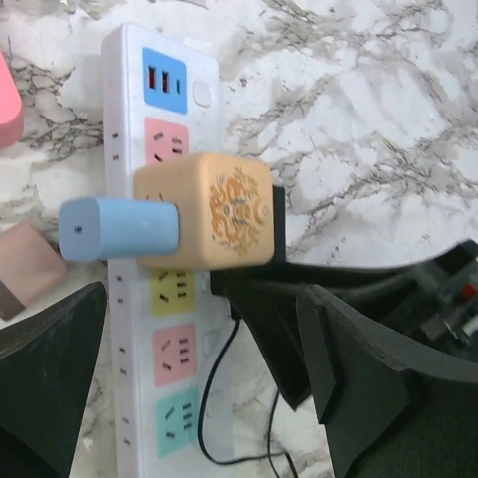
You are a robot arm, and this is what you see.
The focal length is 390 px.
Prompt: Roughly where is the cream cube adapter relative to the camera, in metres? Use x right, y down, z forward for the axes and give x, y, z.
Response: (-0.004, -0.014, 0.181)

Prompt: Taking the camera as the origin, where is the power strip? Express it as x, y, z in metres along x right, y down, z forward.
Response: (-0.034, -0.058, 0.215)

Prompt: in camera coordinates (x right, y down, z forward), what is the position of the blue plug? use metres.
Response: (-0.043, -0.006, 0.166)

